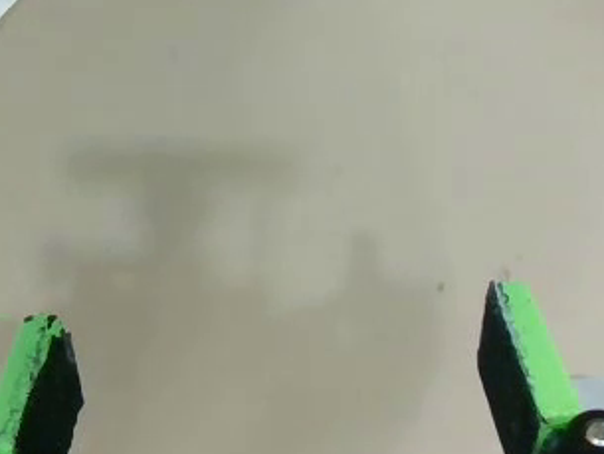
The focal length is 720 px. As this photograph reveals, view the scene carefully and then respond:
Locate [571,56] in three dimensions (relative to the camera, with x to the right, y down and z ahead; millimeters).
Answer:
(113, -67, 280)

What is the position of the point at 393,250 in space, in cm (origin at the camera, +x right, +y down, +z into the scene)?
(3.4, 0.9, 26.5)

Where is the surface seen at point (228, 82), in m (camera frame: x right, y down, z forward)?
(-0.026, -0.053, 0.260)

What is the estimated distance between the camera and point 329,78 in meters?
0.265

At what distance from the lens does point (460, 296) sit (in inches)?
10.53

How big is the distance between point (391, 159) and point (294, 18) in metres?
0.064

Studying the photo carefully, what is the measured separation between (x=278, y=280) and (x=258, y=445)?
60 millimetres

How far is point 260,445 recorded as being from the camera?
0.254 m

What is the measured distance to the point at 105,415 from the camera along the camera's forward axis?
246 mm

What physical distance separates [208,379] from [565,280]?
0.142 meters

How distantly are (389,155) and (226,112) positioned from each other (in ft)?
0.204

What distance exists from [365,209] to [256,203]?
40 millimetres

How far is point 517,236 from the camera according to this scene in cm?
27.2

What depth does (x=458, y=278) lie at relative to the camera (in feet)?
0.879

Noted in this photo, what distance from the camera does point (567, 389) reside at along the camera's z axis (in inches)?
4.32

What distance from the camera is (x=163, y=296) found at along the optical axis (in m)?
0.252

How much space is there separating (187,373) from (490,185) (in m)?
0.133

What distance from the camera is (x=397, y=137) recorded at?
267 mm
